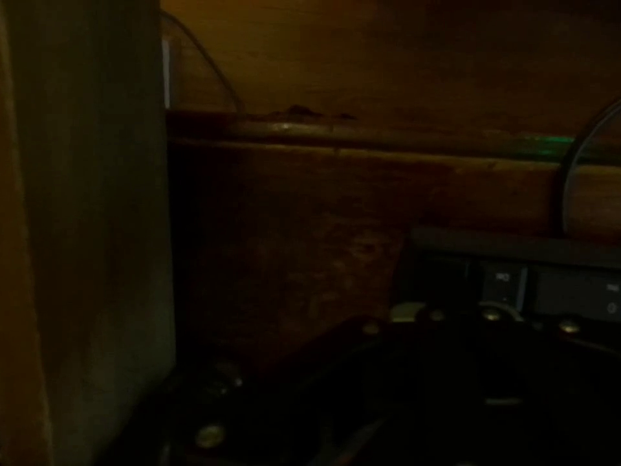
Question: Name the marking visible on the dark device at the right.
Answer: Small pale lettering

Question: Quick one: depth of the point at 579,292? Answer in a sentence.
Answer: The distance from the camera to the point at 579,292 comes out to 15.4 cm.

Question: depth from camera for the point at 500,288
Answer in a sentence.
Answer: The depth at the point at 500,288 is 15.7 cm.

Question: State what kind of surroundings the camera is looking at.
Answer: Dimly lit brown wooden surfaces

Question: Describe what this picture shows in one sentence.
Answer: A dim view past a black gripper with metal screws shows brown wooden surfaces, thin dark cables and part of a black device with small pale markings.

